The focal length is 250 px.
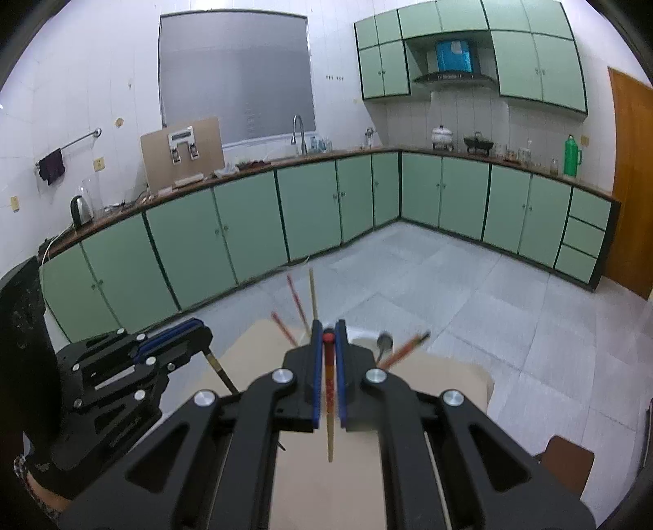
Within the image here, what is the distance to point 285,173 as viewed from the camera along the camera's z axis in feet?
5.23

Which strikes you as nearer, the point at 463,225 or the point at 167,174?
the point at 167,174

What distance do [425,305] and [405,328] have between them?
9.19 inches

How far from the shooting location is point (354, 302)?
149.5 cm

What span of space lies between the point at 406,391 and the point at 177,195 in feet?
4.94

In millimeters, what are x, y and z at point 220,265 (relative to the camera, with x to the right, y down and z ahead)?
(-705, -9, 1534)

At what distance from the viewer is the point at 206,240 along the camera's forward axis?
141.3cm

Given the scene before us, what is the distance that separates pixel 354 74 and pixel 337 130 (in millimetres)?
771

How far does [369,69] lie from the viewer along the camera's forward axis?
2.09 meters

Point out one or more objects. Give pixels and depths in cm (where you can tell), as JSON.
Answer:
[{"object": "table", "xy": [449, 381], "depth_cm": 42.0}, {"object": "white two-cup holder", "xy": [361, 333], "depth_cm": 40.7}, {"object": "red chopstick", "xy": [329, 416]}, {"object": "spoon", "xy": [384, 340], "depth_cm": 37.7}]

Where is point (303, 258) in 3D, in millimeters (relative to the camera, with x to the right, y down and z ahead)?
(-192, -66, 1981)

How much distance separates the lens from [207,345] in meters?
0.16

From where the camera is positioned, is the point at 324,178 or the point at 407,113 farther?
the point at 407,113

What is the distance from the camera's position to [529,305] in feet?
4.01

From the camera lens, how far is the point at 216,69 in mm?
1393

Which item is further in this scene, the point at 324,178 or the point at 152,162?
the point at 324,178

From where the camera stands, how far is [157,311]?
132.2 centimetres

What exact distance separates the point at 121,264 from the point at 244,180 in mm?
933
